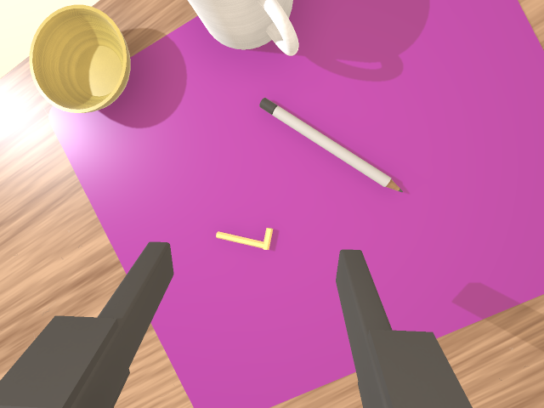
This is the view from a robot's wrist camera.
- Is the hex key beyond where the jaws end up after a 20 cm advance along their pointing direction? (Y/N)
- N
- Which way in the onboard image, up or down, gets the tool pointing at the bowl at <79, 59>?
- That's a move up.
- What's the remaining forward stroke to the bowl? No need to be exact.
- 20 cm along the approach axis.
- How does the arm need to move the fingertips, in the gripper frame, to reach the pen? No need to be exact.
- The move is 5 cm to the right, 2 cm up and 14 cm forward.
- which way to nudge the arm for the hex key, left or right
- I'd say left.
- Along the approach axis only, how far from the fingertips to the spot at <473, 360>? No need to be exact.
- 7 cm forward.
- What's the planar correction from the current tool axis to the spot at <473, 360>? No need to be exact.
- That's 18 cm to the right and 15 cm down.
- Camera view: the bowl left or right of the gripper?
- Left, judging by the image.
